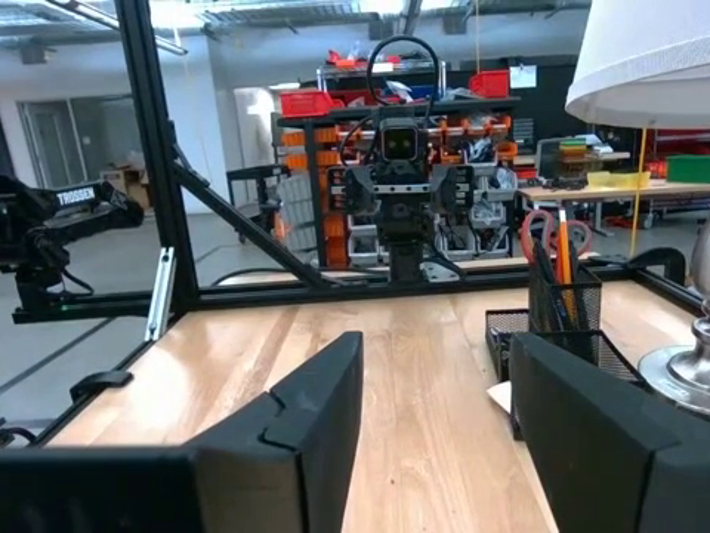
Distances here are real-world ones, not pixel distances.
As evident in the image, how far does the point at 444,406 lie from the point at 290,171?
2.623 metres

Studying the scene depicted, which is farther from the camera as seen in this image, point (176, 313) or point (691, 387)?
point (176, 313)

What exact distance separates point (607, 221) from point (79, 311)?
4.780 m

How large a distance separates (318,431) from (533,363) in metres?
0.045

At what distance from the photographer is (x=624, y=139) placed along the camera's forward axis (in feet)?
11.992

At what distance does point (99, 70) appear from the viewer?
511.2cm

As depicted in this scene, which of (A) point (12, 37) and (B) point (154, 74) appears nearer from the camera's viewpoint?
(B) point (154, 74)

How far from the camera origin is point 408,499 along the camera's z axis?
0.345 metres

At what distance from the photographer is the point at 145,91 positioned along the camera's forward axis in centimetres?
70.3

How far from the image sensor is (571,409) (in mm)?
74

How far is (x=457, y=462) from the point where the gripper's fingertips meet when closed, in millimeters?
310

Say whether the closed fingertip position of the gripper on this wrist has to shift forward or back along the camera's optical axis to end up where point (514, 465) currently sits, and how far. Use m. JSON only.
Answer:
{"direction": "forward", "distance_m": 0.258}

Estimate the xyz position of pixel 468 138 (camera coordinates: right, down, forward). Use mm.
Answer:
(539, -605, 2236)

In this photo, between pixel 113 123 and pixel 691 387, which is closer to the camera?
pixel 691 387

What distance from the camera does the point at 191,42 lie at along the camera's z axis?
5052 millimetres

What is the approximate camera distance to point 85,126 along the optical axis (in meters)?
5.221

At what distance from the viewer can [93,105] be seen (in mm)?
5181

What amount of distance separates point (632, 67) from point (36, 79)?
6.199 meters

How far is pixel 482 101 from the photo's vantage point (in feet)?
7.248

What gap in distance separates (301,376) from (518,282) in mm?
725

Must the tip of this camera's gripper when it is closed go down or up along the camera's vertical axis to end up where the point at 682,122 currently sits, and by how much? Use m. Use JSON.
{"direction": "up", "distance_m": 0.150}

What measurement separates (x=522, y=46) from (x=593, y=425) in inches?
213.31

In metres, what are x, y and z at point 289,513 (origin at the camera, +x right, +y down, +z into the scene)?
(-0.007, 0.028, 0.056)

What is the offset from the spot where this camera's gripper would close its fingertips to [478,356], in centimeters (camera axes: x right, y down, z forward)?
(12.6, 8.6, 44.0)

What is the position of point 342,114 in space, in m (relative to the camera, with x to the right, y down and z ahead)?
(-0.061, -0.787, 2.500)

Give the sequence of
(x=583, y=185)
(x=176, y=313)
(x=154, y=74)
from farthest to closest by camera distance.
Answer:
1. (x=583, y=185)
2. (x=176, y=313)
3. (x=154, y=74)

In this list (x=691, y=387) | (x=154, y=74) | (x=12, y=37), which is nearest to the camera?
(x=691, y=387)
